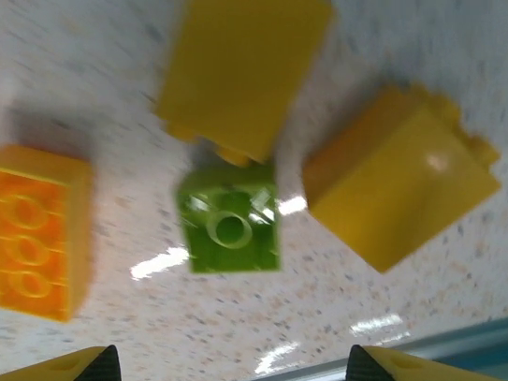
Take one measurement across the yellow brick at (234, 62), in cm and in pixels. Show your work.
Actual size: about 3.1 cm
Endpoints: (175, 37), (299, 90)
Apparent size = sqrt((299 - 175)^2 + (90 - 37)^2) = 135 px
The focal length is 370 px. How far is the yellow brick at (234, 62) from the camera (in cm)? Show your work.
Depth = focal length * actual size / apparent size = 370 * 3.1 / 135 = 8.5 cm
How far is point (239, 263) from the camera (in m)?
0.12
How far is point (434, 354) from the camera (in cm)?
16.4
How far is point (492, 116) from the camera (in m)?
0.11
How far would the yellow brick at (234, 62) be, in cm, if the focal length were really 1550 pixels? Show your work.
Depth = focal length * actual size / apparent size = 1550 * 3.1 / 135 = 35.6 cm
